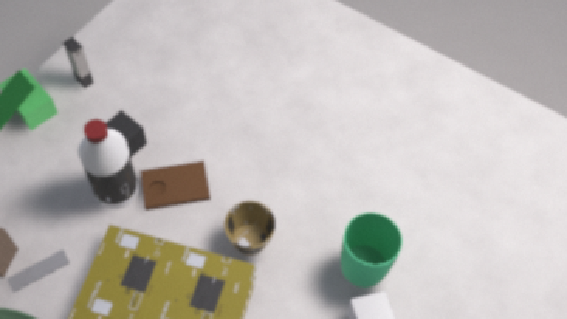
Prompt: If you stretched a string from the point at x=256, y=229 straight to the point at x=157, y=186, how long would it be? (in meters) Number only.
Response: 0.16

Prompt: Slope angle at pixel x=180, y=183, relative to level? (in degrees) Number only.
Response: 0

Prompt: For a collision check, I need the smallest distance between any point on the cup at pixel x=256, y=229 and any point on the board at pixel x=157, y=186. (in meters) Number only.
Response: 0.06

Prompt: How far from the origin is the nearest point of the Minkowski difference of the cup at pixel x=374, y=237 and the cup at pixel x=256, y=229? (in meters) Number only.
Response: 0.09

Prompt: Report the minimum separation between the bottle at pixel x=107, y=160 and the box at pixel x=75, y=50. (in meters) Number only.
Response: 0.16

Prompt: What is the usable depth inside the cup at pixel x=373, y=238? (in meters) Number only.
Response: 0.09

